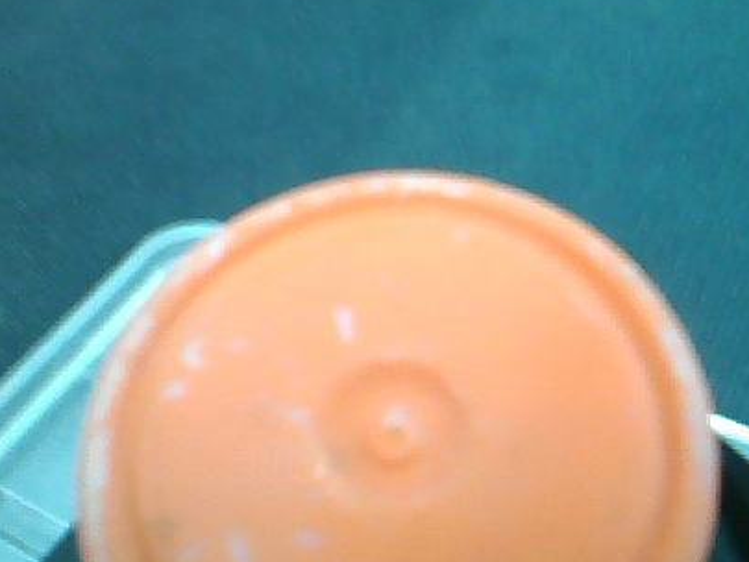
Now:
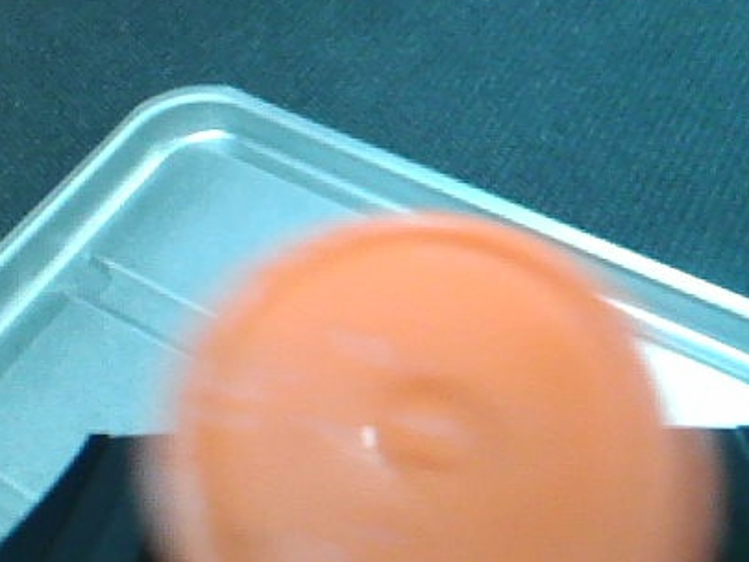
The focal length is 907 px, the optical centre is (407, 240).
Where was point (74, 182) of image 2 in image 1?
[98, 296]
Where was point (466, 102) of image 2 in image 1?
hidden
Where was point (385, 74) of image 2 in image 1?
hidden
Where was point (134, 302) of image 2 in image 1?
hidden
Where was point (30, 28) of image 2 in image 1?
[63, 182]
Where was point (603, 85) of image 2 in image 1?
hidden
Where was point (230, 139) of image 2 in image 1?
hidden
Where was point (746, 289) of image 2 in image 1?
hidden
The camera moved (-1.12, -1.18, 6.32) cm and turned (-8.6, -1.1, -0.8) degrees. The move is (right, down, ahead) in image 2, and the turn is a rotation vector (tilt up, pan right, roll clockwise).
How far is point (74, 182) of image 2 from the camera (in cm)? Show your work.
Same point in image 1: (98, 296)
Lens distortion: small
Without the rotation = (98, 296) rotated by (8.6, 1.1, 0.8) degrees = (117, 155)
Parallax in x = 117 - 74 = 43 px
Pixels from centre = 117 - 407 = -290 px
Depth = (focal length * move right - pixels from centre * move ahead) / parallax = (907 * (-1.12) - (-290) * 6.32) / 43 = (-1015.84 - (-1832.8)) / 43 = 816.96 / 43 = 19.0 cm
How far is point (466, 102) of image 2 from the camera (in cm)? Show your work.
Same point in image 1: hidden, so can't triangulate
Depth by eye ~ 21.0 cm
